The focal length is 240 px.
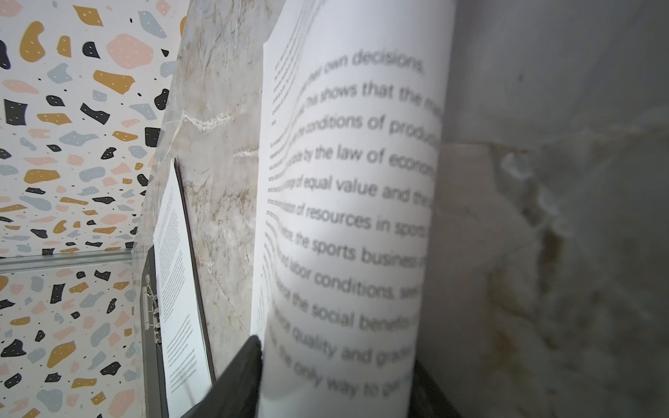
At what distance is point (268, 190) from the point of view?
16.3cm

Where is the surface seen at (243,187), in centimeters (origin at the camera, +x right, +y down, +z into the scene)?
(-7.5, -1.7, 19.4)

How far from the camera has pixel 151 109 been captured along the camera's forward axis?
0.47m

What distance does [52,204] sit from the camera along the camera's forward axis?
55.5 centimetres

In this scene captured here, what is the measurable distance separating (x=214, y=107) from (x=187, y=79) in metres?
0.13

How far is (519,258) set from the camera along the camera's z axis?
7.0 centimetres

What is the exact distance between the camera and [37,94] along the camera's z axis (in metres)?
0.38

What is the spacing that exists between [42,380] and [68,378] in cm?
4.9

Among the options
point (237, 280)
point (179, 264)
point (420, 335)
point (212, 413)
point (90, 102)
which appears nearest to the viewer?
point (212, 413)

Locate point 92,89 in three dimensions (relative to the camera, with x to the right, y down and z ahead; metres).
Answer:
(-0.422, -0.195, 0.402)

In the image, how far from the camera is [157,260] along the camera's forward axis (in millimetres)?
433

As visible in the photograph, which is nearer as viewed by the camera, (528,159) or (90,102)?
(528,159)

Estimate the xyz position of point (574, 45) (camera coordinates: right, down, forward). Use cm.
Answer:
(5.9, -3.8, 6.3)

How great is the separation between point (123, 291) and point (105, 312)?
0.07 metres

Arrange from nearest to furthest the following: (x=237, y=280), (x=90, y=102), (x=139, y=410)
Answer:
(x=237, y=280)
(x=90, y=102)
(x=139, y=410)

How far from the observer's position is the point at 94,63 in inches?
14.73

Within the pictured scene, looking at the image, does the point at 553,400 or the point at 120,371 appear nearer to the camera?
the point at 553,400

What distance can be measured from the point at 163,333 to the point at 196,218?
23.7cm

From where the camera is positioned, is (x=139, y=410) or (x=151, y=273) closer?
(x=151, y=273)

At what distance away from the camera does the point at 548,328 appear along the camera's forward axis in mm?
66

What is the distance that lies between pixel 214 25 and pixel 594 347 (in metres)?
0.34

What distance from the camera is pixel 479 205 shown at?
0.252ft

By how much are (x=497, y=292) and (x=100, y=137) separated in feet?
2.23
